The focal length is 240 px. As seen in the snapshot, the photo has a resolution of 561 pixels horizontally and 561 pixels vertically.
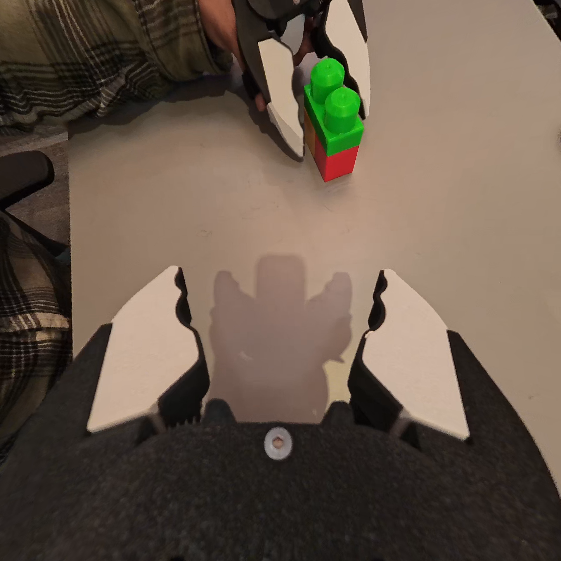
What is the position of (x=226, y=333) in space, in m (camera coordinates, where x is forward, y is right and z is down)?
(0.231, -0.053, 0.052)

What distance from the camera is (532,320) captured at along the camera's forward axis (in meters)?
0.200

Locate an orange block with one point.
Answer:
(309, 130)

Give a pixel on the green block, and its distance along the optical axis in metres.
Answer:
(335, 114), 0.181 metres

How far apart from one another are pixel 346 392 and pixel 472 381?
15.7cm

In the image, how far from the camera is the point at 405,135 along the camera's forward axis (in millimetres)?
252

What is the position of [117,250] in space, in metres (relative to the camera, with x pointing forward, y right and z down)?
(0.266, -0.184, -0.034)

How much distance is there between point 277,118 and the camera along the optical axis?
0.220 meters

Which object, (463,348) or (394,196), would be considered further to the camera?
(394,196)

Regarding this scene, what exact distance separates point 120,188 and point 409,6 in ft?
1.357

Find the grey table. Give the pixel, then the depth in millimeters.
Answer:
(425, 212), 232 millimeters

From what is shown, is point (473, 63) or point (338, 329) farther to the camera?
point (473, 63)

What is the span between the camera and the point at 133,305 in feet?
0.301

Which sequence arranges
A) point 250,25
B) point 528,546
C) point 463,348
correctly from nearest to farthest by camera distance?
point 528,546
point 463,348
point 250,25

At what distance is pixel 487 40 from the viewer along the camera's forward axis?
0.263 meters

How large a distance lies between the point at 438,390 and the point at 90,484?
0.271 ft

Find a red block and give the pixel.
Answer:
(338,162)

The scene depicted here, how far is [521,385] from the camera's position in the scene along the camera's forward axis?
19.2 cm

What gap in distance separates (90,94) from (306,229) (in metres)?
0.293

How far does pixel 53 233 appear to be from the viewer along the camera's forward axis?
1181 millimetres

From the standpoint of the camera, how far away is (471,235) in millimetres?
222
